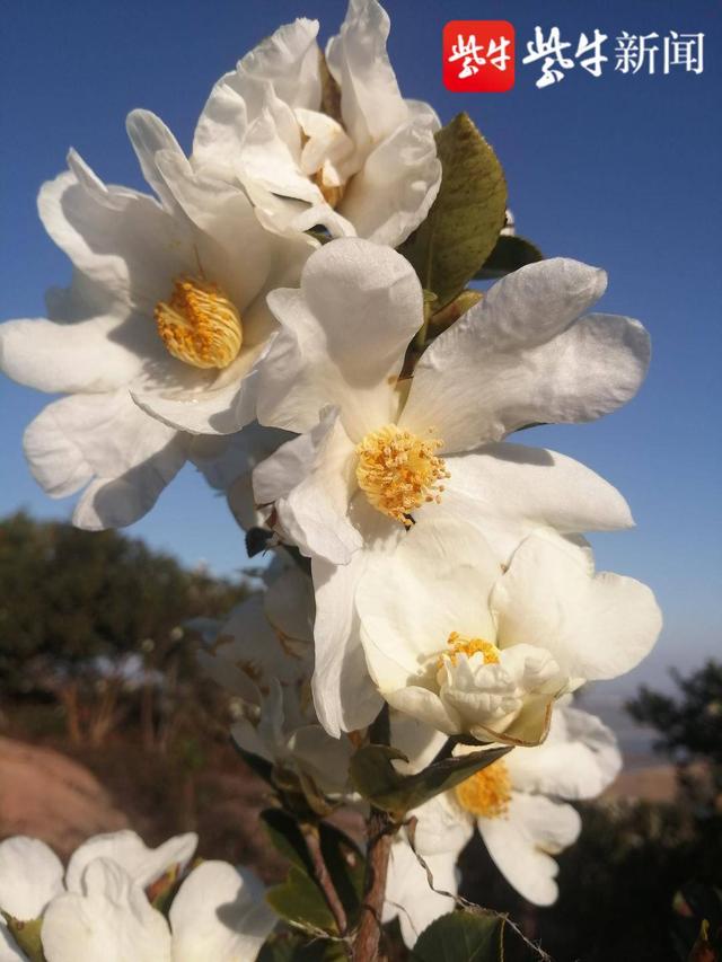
What would you say the width of the white camellia flower at [430, 424] is? Report lengths in centimeters.
About 7.1 centimeters.

From this photo, how wide is the flower center at [399, 471]? Report lengths in centimeters.
About 1.7 centimeters.

how long the white petal at [528, 358] in real life
Report lengths in centimeters.
About 4.4 centimeters.

How far does the white camellia flower at [430, 424] sit from the white petal at [528, 358]? Report lengths in centimeters.
About 2.4 centimeters.

If you stretched a string from the green leaf at [459, 213] straight to the flower center at [399, 471], how long would it be? Report lengths in centimeters.
About 5.0 centimeters.

